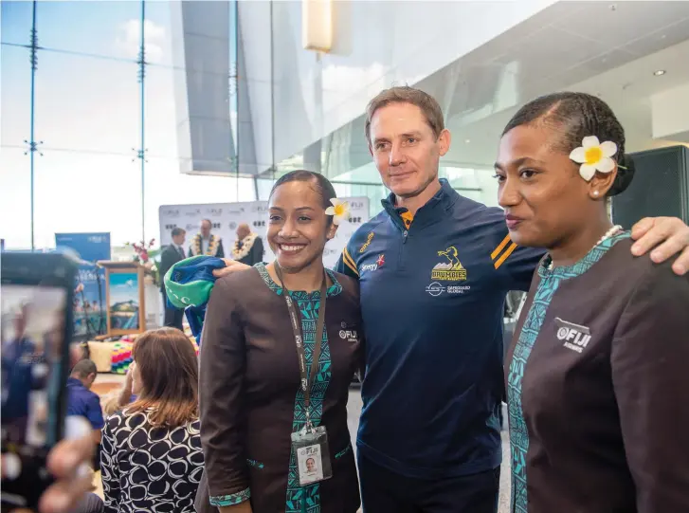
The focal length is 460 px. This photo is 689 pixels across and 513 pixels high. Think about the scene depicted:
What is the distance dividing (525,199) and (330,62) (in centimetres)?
829

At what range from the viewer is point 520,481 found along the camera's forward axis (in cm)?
101

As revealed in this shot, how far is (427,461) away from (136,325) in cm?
705

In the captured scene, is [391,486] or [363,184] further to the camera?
[363,184]

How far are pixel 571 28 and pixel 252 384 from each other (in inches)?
206

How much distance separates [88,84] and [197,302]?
29.3 feet

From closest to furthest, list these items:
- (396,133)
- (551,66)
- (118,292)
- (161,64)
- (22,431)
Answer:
(22,431) < (396,133) < (551,66) < (118,292) < (161,64)

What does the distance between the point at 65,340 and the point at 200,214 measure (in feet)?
20.9

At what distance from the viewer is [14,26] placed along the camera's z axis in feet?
26.1

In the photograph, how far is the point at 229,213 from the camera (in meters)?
6.54

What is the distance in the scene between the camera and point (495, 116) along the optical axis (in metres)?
8.27

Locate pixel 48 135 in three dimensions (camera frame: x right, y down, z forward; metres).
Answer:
(-5.25, -2.15, 8.20)

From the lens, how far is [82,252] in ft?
25.1

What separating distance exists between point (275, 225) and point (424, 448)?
2.68ft

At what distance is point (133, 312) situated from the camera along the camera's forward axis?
7371 mm

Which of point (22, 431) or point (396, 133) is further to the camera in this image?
point (396, 133)

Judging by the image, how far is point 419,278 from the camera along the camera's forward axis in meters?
1.45

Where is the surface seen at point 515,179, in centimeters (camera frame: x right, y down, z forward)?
(37, -17, 100)

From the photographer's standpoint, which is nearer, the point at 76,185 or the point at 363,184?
the point at 76,185

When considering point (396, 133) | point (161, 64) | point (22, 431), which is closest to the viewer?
point (22, 431)

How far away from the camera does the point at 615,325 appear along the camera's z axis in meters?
0.79

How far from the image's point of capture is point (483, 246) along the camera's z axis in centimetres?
145

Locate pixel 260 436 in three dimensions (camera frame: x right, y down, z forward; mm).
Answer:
(-239, 510, 1308)
